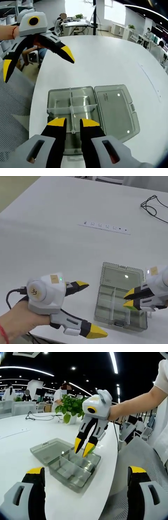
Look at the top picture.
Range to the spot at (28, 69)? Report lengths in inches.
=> It's about 52 inches away.
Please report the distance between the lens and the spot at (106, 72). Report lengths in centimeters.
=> Somewhere near 30 centimeters.
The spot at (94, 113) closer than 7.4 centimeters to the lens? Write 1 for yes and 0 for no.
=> 0
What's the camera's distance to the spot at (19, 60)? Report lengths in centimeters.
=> Around 126 centimeters.
